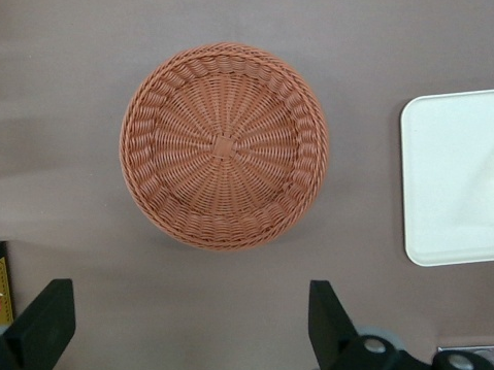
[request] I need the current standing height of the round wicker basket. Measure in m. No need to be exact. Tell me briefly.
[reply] It's 0.06 metres tall.
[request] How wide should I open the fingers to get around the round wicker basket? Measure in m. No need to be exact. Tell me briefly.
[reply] Around 0.29 metres, I'd say.
